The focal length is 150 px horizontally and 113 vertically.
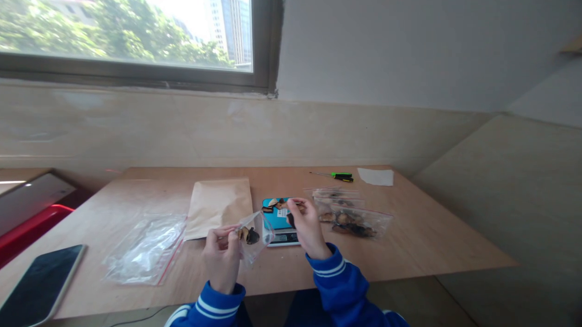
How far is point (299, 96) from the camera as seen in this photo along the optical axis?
48.5 centimetres

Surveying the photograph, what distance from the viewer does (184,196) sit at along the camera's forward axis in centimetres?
48.4

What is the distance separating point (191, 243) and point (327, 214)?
39.7 cm

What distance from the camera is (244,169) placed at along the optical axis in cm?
66.9

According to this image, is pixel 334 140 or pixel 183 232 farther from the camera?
pixel 334 140

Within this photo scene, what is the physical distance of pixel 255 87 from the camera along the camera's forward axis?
0.440 meters

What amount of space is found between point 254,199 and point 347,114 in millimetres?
529

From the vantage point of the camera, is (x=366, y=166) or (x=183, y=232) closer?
(x=183, y=232)

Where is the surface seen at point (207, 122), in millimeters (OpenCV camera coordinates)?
(-287, -185, 487)

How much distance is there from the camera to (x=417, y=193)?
25.43 inches

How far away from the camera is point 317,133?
59.7 centimetres

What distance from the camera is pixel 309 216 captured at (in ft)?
0.977

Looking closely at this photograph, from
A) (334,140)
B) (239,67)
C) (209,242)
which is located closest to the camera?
(209,242)

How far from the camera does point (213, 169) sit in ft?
2.102

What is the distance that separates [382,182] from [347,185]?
0.168m

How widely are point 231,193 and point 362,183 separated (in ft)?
1.759

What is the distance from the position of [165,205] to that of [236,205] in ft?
0.789

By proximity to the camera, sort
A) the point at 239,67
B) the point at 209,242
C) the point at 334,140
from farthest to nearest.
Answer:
1. the point at 334,140
2. the point at 239,67
3. the point at 209,242

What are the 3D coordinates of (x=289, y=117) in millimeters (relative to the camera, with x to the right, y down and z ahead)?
(-7, -213, 521)

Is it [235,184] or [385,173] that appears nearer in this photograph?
[235,184]

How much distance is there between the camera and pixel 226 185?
0.484 m

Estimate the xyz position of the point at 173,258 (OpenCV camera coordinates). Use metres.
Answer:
(-0.275, 0.298, 0.321)

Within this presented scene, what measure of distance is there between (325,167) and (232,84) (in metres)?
0.566
